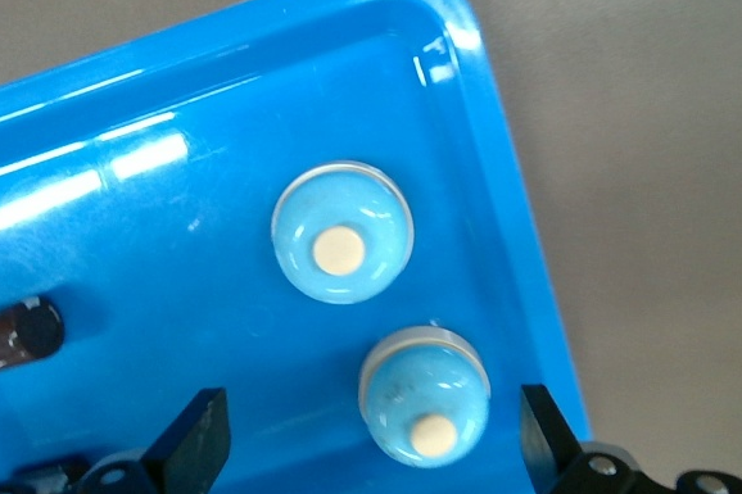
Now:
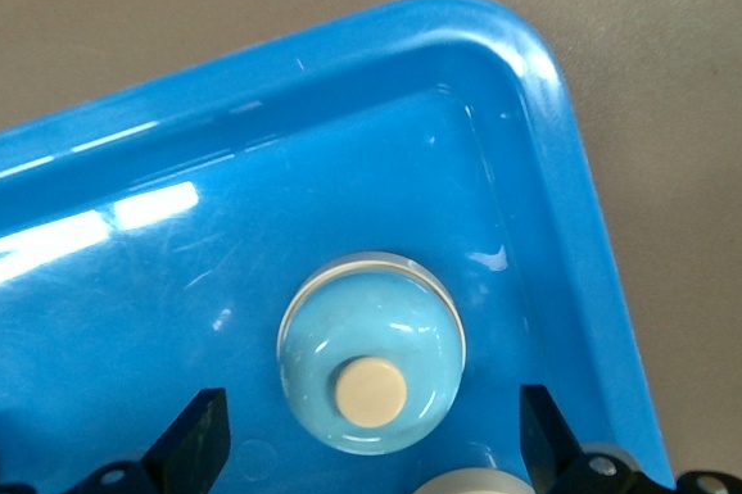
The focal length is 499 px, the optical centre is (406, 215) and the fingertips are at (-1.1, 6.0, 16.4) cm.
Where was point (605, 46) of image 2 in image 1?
out of view
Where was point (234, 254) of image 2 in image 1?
[237, 162]
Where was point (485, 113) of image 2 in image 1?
[426, 54]
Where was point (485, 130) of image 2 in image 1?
[427, 68]
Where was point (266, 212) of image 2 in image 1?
[259, 131]
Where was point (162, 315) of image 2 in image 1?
[184, 209]
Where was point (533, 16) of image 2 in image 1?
out of view
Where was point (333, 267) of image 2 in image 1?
[312, 169]
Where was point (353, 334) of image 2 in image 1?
[326, 212]
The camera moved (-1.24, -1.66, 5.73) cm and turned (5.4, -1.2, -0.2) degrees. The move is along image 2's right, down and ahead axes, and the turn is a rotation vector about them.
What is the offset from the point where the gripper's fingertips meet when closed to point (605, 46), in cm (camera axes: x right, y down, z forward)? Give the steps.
In image 1: out of view, so can't triangulate
Estimated depth: about 17.0 cm
Right of the camera = (x - centre x) * depth / focal length = (605 - 406) * 17.0 / 499 = 6.8 cm
Down from the camera = (y - centre y) * depth / focal length = (46 - 215) * 17.0 / 499 = -5.8 cm
Offset = (right, down, depth) - fingertips = (6.8, -5.8, 17.0) - (-1.1, 6.0, 16.4) = (7.9, -11.8, 0.6) cm
If I closed now, would that point be between the fingertips? no
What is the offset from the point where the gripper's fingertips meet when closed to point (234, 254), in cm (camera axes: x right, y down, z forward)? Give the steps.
In image 1: (237, 162)
Lens distortion: small
Without the rotation = (237, 162) rotated by (-5.4, 1.2, 0.2) degrees = (250, 209)
Parallax in y = 209 - 254 = -45 px
Pixels from centre = 209 - 215 = -6 px
Depth = (focal length * move down - pixels from centre * move ahead) / parallax = (499 * (-1.66) - (-6) * 5.73) / (-45) = (-828.34 - (-34.38)) / (-45) = -793.96 / (-45) = 17.6 cm
Right of the camera = (x - centre x) * depth / focal length = (234 - 406) * 17.6 / 499 = -6.1 cm
Down from the camera = (y - centre y) * depth / focal length = (254 - 215) * 17.6 / 499 = 1.4 cm
Offset = (right, down, depth) - fingertips = (-6.1, 1.4, 17.6) - (-1.1, 6.0, 16.4) = (-5.0, -4.6, 1.2) cm
If I closed now, would that point be between the fingertips? no
